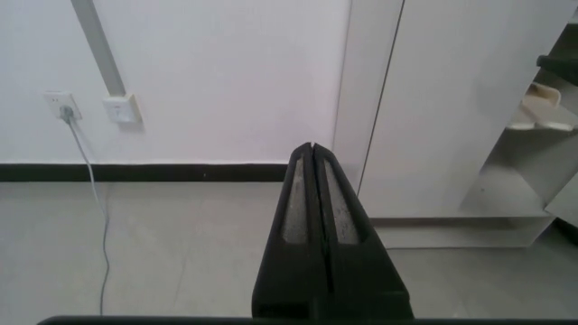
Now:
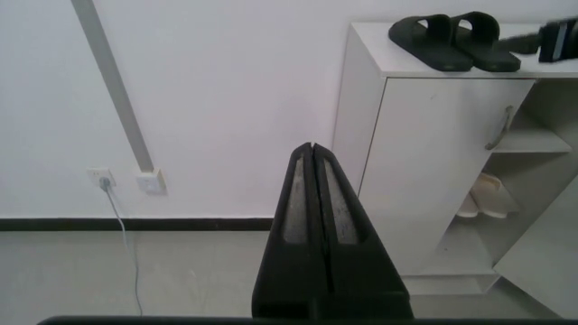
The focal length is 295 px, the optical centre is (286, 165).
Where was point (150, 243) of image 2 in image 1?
[125, 194]
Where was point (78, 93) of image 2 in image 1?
out of view
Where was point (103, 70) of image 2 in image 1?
out of view
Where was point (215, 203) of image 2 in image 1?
[202, 143]
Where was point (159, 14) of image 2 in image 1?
out of view
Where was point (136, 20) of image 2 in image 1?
out of view
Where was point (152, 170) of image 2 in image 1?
[123, 94]
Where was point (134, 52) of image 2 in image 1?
out of view
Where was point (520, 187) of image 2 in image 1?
out of view
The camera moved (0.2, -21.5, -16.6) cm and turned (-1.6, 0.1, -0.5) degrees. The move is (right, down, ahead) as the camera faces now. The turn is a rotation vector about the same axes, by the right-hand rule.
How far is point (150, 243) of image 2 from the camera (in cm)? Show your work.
In image 1: (125, 194)
Lens distortion: small
Without the rotation = (125, 194) rotated by (1.6, -0.1, 0.5) degrees = (124, 184)
Shift in y = 184 - 243 = -59 px
Pixels from centre = 184 - 165 = 19 px
Depth = (focal length * move down - pixels from centre * move ahead) / shift = (295 * (-21.5) - 19 * (-16.6)) / (-59) = (-6342.5 - (-315.4)) / (-59) = -6027.1 / (-59) = 102.2 cm
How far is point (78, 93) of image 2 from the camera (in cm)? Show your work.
In image 1: out of view, so can't triangulate
Estimated depth ~ 72.3 cm
